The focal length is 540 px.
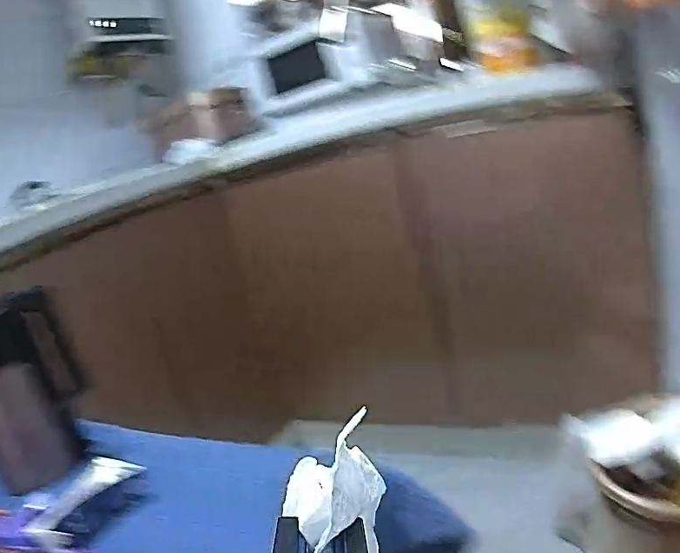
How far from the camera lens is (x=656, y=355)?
90.2cm

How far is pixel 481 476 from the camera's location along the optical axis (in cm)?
110.6

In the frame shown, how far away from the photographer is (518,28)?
125.1 cm

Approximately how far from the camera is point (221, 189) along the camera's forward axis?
1.23m

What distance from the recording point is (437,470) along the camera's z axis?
3.831 feet

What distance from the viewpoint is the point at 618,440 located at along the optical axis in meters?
0.65

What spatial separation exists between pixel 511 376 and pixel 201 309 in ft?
2.22

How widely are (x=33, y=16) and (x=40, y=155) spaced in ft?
1.65

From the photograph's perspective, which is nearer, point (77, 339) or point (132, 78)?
point (77, 339)

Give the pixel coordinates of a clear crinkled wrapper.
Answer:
(341,487)

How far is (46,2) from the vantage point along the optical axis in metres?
1.42

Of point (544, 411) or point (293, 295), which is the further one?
point (293, 295)

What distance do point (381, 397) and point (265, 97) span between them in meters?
1.06

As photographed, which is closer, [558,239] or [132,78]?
[558,239]

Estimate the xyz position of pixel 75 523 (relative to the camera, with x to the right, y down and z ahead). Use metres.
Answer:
(-0.254, 0.223, 0.424)

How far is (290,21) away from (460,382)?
4.027 feet

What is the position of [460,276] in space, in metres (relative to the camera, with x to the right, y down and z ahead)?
(0.238, -0.004, 1.045)

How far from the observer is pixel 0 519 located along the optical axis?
411mm
